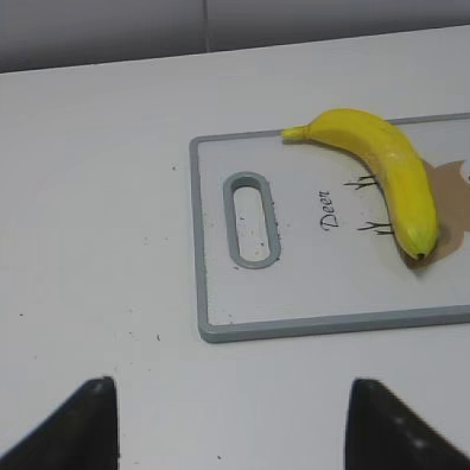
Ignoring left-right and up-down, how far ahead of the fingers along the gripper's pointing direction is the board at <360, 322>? The board at <360, 322> is 0.266 m ahead.
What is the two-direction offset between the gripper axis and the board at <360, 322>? Go 0.093 m to the right and 0.106 m down.
